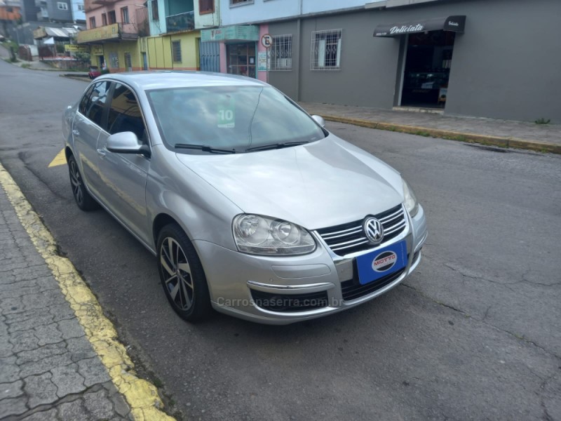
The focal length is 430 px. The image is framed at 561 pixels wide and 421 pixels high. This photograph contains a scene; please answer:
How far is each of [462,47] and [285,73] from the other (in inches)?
321

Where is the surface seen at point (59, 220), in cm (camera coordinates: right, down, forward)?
(-249, 11, 484)

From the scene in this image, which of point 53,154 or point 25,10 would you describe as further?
point 25,10

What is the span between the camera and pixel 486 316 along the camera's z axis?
119 inches

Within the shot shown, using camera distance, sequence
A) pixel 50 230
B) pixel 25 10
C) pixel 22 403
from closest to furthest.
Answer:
pixel 22 403 → pixel 50 230 → pixel 25 10

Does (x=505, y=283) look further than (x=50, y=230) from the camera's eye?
No

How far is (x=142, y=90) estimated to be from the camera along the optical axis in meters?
3.58

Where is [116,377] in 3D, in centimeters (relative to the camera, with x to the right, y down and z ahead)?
(-92, 94, 241)

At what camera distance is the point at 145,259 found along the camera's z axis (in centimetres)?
390

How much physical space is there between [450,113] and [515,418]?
12304 mm

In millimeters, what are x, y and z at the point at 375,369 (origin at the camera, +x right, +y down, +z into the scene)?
(558, 934, 2520)

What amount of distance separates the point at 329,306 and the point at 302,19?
16.8m

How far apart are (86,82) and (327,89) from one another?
65.2ft

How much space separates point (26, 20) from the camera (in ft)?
231

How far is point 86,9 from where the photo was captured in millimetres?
42469

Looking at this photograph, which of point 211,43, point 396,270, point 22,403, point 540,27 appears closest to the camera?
point 22,403

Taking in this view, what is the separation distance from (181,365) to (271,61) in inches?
728

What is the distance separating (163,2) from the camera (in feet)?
90.3

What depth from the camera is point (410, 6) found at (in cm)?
1329

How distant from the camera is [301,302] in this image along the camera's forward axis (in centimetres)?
251

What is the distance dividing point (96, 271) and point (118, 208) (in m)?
0.58

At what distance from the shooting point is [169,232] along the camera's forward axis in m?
2.88
